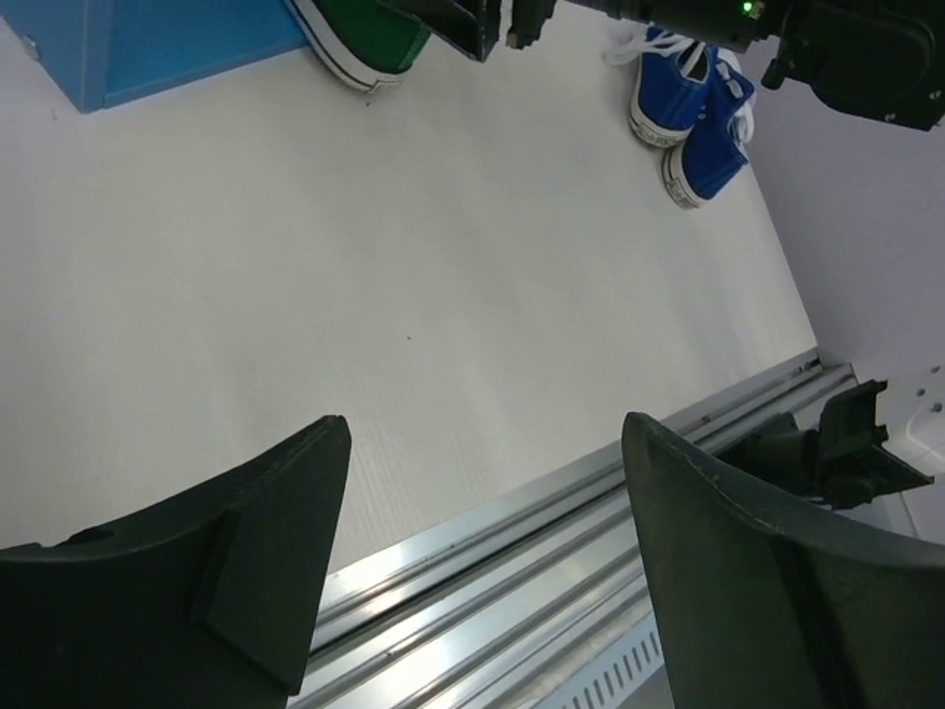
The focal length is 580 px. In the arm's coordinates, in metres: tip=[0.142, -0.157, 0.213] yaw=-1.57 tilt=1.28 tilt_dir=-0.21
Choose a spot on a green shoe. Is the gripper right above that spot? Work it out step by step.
Green shoe: pixel (362, 40)
Spot straight below the gripper: (268, 495)
Gap right in the picture ≈ 0.007 m
Gap up in the picture ≈ 0.277 m
Picture right, in the arm's axes = (cos(yaw), sin(yaw)) = (cos(-1.57), sin(-1.57)) = (0.001, -1.000)
Picture up, in the arm's axes = (-sin(yaw), cos(yaw)) = (1.000, 0.001)
Move = gap right × picture right + gap up × picture up = 0.007 × (0.001, -1.000) + 0.277 × (1.000, 0.001) = (0.277, -0.007) m
Target = tip + move = (0.142, -0.157) + (0.277, -0.007) = (0.419, -0.164) m
Distance to move = √(0.277² + (-0.007)²) = 0.277 m
Lined up (within 0.02 m)? 0.277 ≥ 0.02, so no
